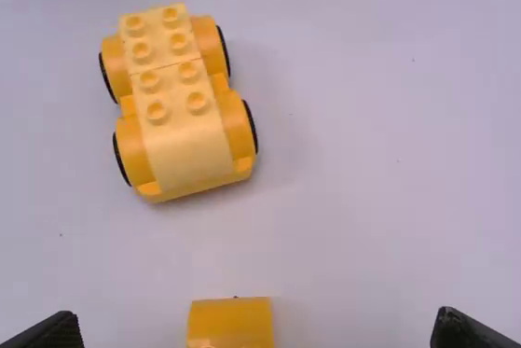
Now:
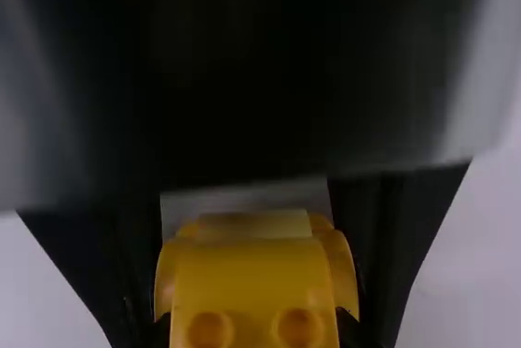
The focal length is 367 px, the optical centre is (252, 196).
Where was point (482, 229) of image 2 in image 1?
[313, 26]
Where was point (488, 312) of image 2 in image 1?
[317, 65]
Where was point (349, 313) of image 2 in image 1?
on the gripper
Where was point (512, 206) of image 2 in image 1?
[330, 13]
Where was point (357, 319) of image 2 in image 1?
on the gripper
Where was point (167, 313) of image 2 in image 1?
on the gripper
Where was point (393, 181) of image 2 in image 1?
out of view
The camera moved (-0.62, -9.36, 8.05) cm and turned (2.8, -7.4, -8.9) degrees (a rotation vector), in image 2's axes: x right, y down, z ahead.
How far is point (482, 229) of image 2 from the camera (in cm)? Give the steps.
Same point in image 1: (313, 26)
Lens distortion: small
Corrected for the turn = (313, 26) rotated by (-2.8, 7.4, 8.9) degrees = (386, 57)
Shift in y = 57 − 229 = -172 px
Pixels from centre = 57 − 196 = -139 px
Depth = (focal length × move down − pixels from centre × move ahead) ÷ shift = (367 × (-9.36) − (-139) × 8.05) ÷ (-172) = (-3435.12 − (-1118.95)) ÷ (-172) = -2316.17 ÷ (-172) = 13.5 cm
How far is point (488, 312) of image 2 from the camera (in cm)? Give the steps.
Same point in image 1: (317, 65)
Lens distortion: small
Corrected for the turn = (317, 65) rotated by (-2.8, 7.4, 8.9) degrees = (384, 96)
Shift in y = 96 − 312 = -216 px
Pixels from centre = 96 − 196 = -100 px
Depth = (focal length × move down − pixels from centre × move ahead) ÷ shift = (367 × (-9.36) − (-100) × 8.05) ÷ (-216) = (-3435.12 − (-805)) ÷ (-216) = -2630.12 ÷ (-216) = 12.2 cm
